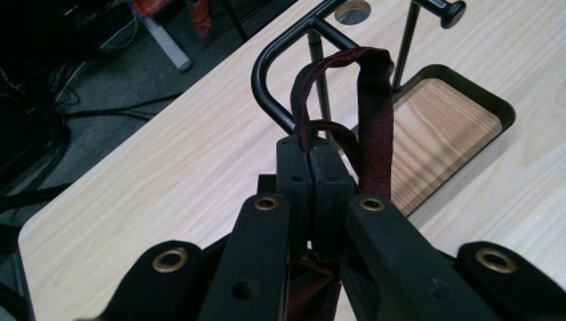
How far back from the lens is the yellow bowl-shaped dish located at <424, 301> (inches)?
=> I can't spot any yellow bowl-shaped dish.
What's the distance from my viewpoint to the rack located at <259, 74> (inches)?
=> Measured from the camera, the rack located at <259, 74> is 5.7 inches away.
